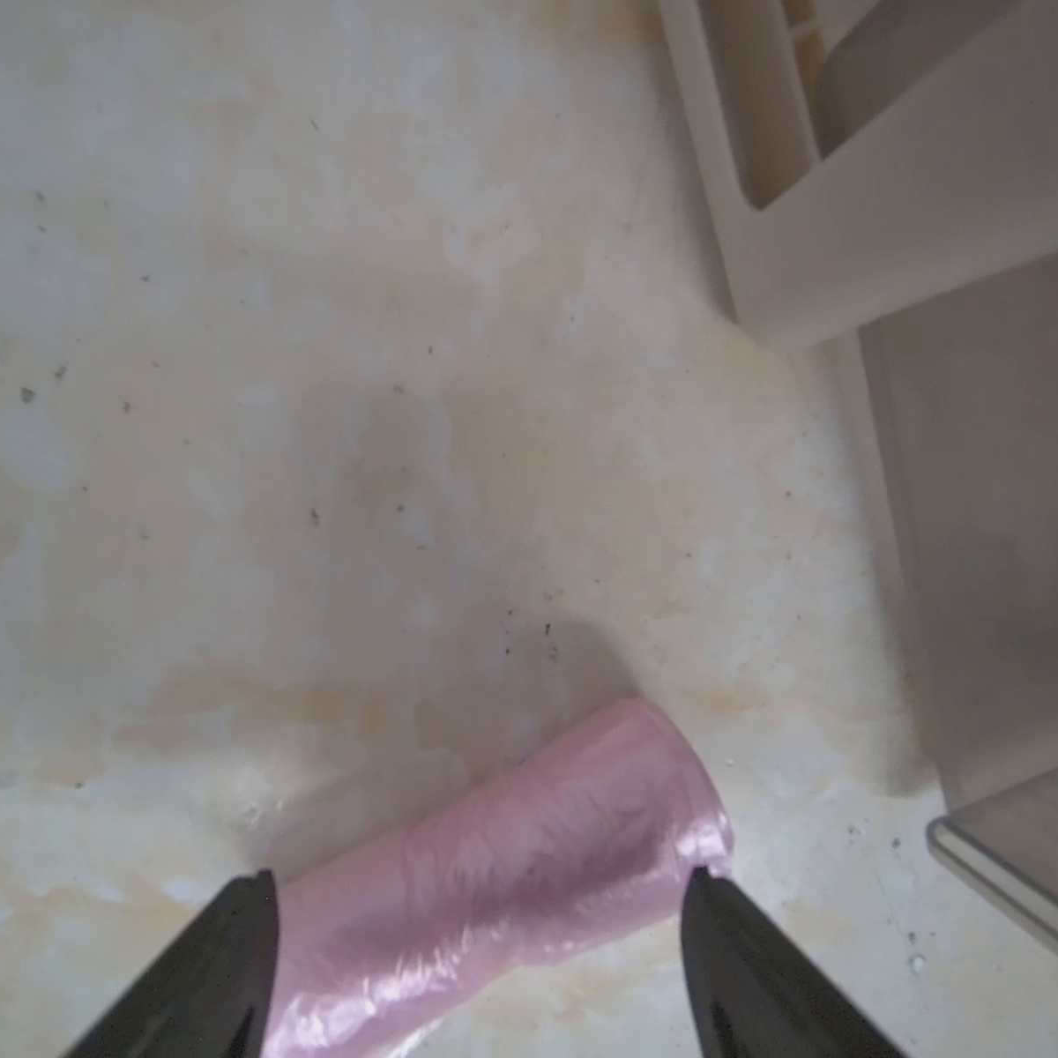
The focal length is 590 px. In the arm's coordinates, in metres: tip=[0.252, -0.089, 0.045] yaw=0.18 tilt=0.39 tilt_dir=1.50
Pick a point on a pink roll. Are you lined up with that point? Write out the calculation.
Pink roll: at (519, 850)
Going straight down, the gripper lands at: (453, 830)
Offset right in the image ≈ 0.012 m
Offset up in the image ≈ -0.001 m
Image right, in the arm's axes = (cos(yaw), sin(yaw)) = (cos(0.18), sin(0.18)) = (0.984, 0.179)
Image up, in the arm's axes = (-sin(yaw), cos(yaw)) = (-0.179, 0.984)
Move = offset right · image right + offset up · image up = 0.012 · (0.984, 0.179) + (-0.001) · (-0.179, 0.984) = (0.012, 0.001) m
Target = tip + move = (0.252, -0.089) + (0.012, 0.001) = (0.264, -0.088) m
Length of the move = √(0.012² + 0.001²) = 0.012 m
Lined up (within 0.02 m)? 0.012 < 0.02, so yes
